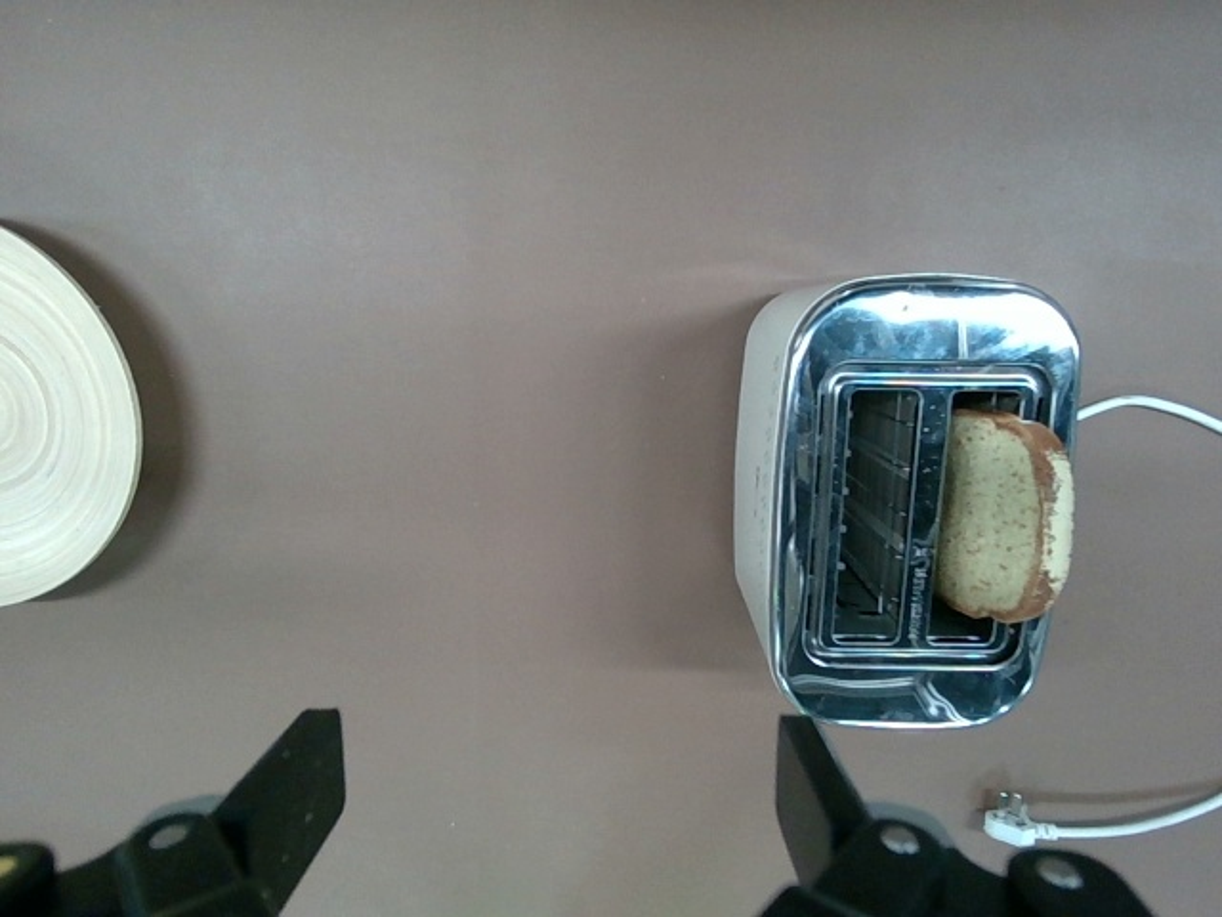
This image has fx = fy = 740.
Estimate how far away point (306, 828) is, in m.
0.133
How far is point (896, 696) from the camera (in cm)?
40.7
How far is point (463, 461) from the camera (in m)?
0.570
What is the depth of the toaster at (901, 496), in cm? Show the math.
Physical span ~ 24.2 cm
Edges: (884, 724), (918, 276)
Apparent span = sqrt((918 - 884)**2 + (724 - 276)**2) = 449 px
Distance from the camera = focal length * physical span / apparent span = 740 * 24.2 / 449 = 39.9 cm
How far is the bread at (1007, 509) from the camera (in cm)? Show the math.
Physical span ~ 9.9 cm
Edges: (996, 617), (1018, 419)
Apparent span = sqrt((1018 - 996)**2 + (617 - 419)**2) = 199 px
Distance from the camera = focal length * physical span / apparent span = 740 * 9.9 / 199 = 36.8 cm
